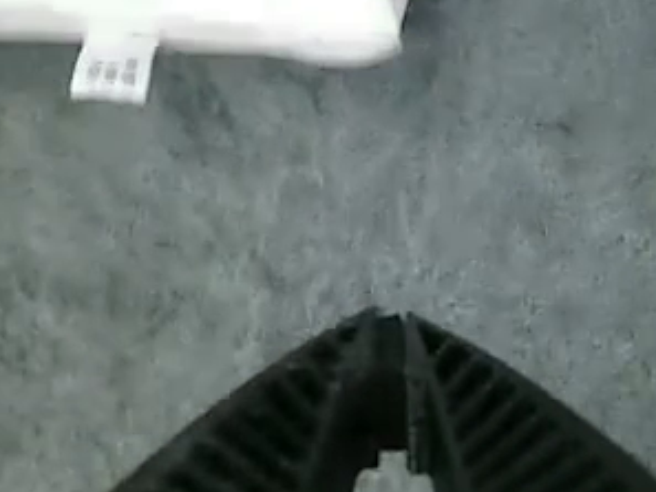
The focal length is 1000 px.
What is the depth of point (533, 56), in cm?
22.9
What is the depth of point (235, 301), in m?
0.230
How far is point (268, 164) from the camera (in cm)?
22.6
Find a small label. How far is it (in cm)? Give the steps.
Location: (109, 69)
Edges: (75, 64), (150, 69)
Size in pixels = √((150 - 75)² + (69 - 64)²) = 75 px
Physical size ≈ 1.6 cm
Distance = focal length × physical size / size in pixels = 1000 × 1.6 / 75 = 21.3 cm
